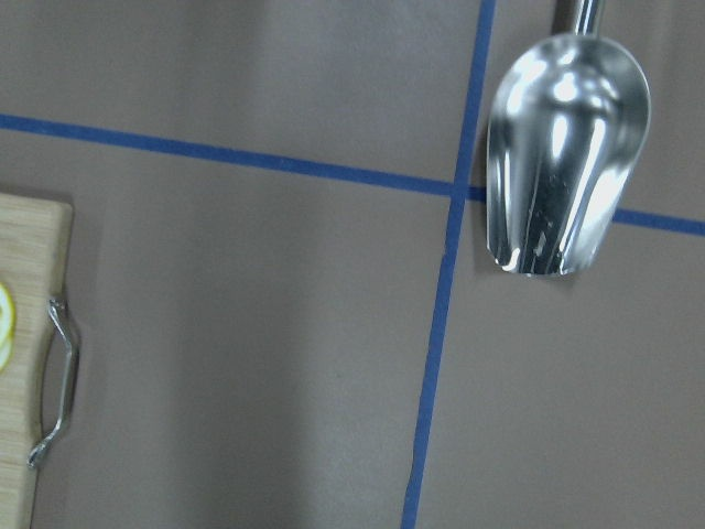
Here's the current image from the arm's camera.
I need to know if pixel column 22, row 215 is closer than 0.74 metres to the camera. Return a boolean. True
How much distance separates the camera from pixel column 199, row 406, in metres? 0.353 metres.
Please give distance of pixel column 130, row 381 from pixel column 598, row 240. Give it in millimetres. 326 millimetres.
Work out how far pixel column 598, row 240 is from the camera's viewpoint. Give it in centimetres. 32.5 centimetres.
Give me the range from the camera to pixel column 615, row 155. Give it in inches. 12.3 inches.
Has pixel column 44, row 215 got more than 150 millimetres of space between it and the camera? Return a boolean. True
